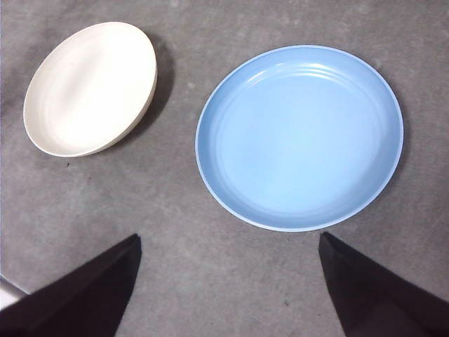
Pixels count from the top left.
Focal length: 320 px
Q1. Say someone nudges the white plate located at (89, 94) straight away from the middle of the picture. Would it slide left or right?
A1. Left.

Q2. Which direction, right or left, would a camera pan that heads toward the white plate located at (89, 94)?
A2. Left.

